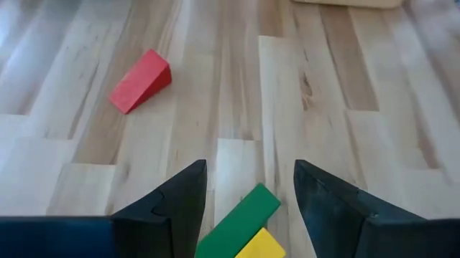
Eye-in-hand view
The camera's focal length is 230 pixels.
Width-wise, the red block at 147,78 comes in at 32 millimetres.
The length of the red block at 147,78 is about 65 millimetres.
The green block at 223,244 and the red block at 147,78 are 164 millimetres apart.
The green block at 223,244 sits 170 millimetres from the camera.
